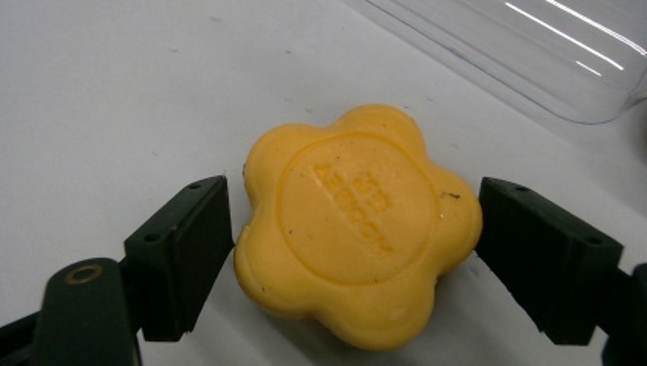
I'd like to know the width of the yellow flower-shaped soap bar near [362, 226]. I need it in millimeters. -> approx. 58 millimeters
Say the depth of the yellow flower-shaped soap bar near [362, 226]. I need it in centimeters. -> approx. 7.7 centimeters
